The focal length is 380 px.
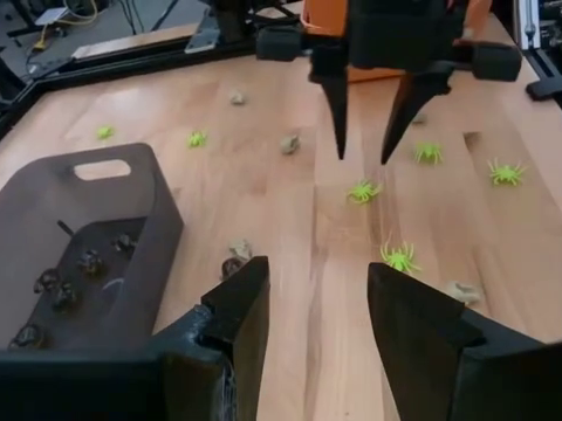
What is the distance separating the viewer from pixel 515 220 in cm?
28.6

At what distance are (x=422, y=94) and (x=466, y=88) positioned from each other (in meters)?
0.179

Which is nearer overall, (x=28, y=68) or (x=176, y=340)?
(x=176, y=340)

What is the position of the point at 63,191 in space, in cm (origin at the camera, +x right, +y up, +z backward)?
(-20.8, 1.8, -36.1)

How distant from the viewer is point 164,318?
0.971 ft

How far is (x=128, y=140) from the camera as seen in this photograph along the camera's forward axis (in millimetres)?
493

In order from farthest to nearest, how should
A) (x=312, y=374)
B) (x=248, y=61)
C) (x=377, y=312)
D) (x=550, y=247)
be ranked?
(x=248, y=61) > (x=550, y=247) > (x=312, y=374) > (x=377, y=312)

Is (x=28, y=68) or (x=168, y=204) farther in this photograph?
(x=28, y=68)

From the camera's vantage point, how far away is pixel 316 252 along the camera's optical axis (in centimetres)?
30.8

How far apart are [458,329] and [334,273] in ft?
0.749

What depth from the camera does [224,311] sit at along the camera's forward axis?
0.072 m

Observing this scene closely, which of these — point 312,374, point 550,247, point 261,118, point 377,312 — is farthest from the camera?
point 261,118

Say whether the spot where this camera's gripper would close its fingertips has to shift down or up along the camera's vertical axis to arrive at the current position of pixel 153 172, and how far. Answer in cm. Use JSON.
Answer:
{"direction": "up", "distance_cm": 5.1}

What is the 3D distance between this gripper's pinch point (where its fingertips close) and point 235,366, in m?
0.050

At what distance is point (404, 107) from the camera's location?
28.3cm

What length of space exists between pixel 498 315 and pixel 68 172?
14.55 inches

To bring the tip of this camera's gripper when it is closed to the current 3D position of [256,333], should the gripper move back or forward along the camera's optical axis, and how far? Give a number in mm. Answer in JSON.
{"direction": "back", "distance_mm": 29}

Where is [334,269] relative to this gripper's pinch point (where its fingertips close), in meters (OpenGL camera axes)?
(0.031, -0.026, -0.183)

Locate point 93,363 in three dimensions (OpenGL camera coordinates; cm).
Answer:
(-1.8, -1.4, -3.5)

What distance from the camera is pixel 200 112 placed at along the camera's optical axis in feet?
1.641

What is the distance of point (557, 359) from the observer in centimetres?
4.0

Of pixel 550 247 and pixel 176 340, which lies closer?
pixel 176 340

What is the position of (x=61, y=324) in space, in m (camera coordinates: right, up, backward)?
(-0.182, -0.095, -0.311)

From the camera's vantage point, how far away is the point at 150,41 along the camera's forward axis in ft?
2.268

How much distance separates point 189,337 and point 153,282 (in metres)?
0.252

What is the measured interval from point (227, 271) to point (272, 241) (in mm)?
50

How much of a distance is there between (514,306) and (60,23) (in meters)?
4.549
